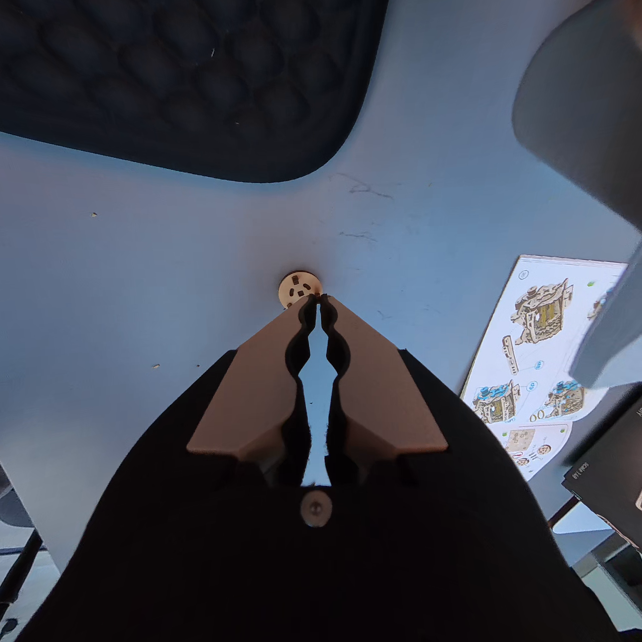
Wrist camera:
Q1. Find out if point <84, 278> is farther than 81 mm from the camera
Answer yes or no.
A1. yes

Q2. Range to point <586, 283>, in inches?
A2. Looks like 7.4 in.

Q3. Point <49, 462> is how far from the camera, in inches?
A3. Roughly 7.5 in from the viewpoint.

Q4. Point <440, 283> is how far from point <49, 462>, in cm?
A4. Approximately 29.7 cm.

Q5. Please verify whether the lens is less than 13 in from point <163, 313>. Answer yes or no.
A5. yes

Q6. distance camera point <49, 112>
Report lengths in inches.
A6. 3.7 in from the camera.

